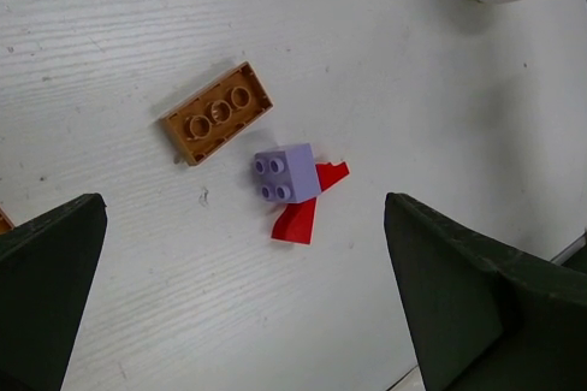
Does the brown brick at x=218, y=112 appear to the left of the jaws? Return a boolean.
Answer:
True
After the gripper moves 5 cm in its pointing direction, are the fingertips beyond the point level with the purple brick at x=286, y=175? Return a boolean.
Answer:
False
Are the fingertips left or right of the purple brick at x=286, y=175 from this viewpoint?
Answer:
Left.
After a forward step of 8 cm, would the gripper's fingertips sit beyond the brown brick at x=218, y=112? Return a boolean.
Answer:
False
